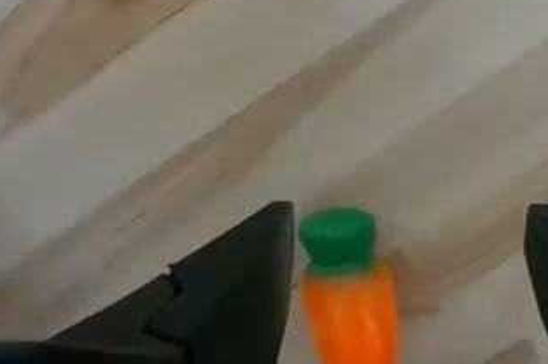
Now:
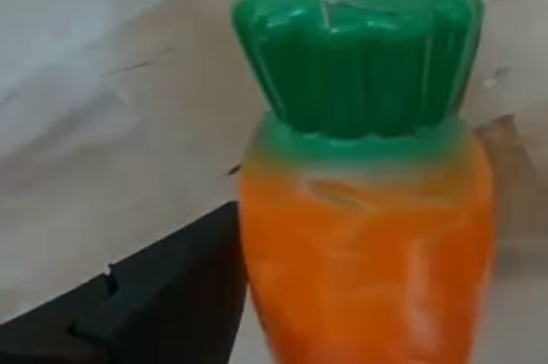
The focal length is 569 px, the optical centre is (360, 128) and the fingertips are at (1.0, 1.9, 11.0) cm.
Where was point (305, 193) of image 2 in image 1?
[326, 286]
